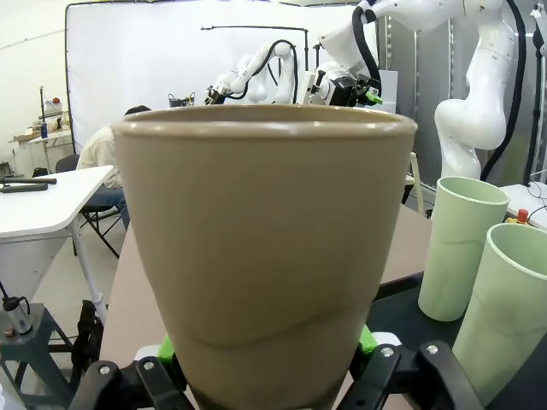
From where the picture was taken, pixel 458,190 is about 31.8 cm away.
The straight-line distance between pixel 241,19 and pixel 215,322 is 350.3 cm.
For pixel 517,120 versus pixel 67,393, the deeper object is pixel 517,120.
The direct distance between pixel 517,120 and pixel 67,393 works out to 374.6 cm.
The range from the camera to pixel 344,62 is 69.4 cm.
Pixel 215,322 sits 6.8 cm from the camera.
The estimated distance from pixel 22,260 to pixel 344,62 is 271.4 cm.
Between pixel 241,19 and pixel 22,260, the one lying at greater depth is pixel 241,19.
